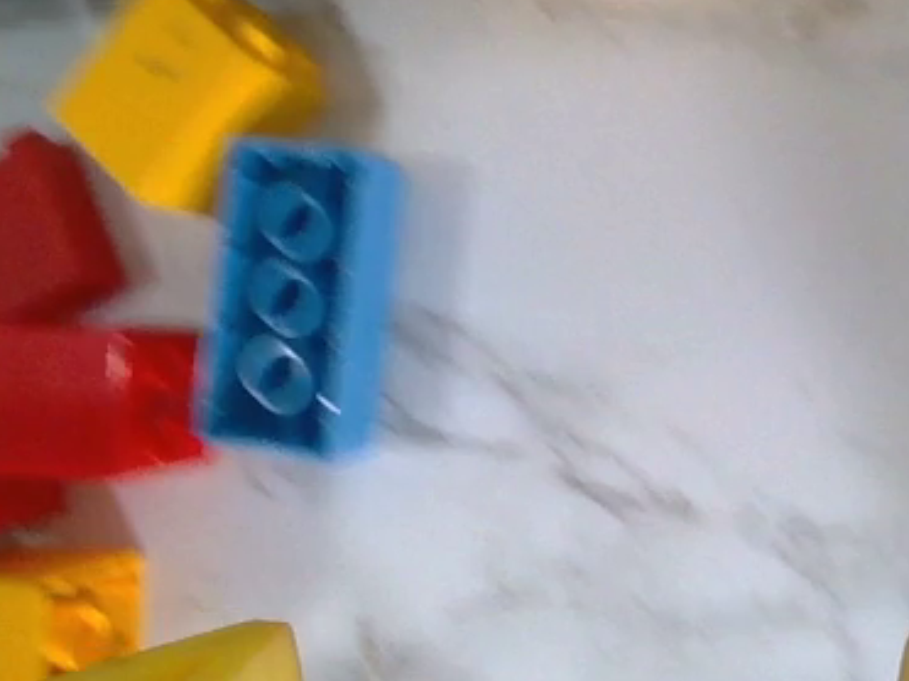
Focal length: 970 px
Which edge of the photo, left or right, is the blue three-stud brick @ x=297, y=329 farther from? right
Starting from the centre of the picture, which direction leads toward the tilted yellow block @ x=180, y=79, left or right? left
